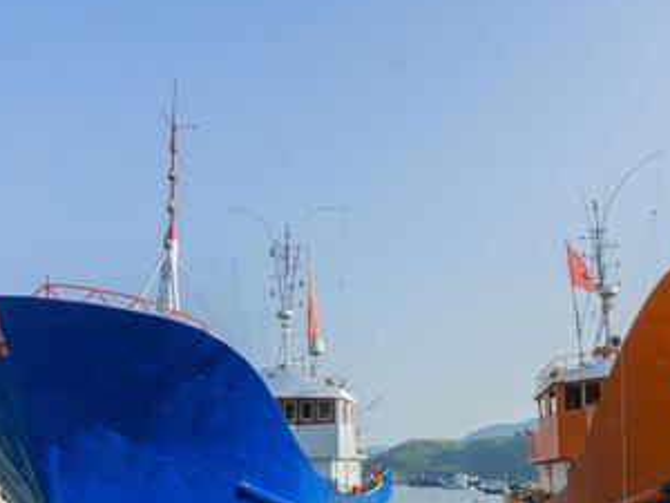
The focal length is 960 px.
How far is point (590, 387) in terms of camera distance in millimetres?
16053

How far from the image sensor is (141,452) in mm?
11786

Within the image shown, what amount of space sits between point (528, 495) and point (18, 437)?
12633 millimetres

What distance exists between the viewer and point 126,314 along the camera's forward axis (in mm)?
11159

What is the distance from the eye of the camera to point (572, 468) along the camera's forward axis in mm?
13285

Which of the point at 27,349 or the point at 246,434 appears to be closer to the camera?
the point at 27,349

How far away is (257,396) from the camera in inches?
505

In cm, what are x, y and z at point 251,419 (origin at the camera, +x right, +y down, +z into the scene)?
(-109, 222, 1294)

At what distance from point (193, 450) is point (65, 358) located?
215 cm

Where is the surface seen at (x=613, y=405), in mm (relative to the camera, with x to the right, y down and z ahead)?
(3278, 1822, 10993)

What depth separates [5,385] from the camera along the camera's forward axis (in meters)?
11.2

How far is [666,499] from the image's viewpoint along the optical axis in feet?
34.2

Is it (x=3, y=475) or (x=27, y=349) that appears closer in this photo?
(x=27, y=349)

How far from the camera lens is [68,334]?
10998 mm

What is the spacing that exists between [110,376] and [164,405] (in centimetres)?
81

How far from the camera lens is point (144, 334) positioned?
11296 mm

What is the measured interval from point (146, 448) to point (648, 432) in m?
5.93

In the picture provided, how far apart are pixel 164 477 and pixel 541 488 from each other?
959 cm

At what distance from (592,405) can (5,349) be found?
9.45 metres

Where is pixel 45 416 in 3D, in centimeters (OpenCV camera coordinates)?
(-316, 185, 1117)

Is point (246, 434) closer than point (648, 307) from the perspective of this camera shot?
No
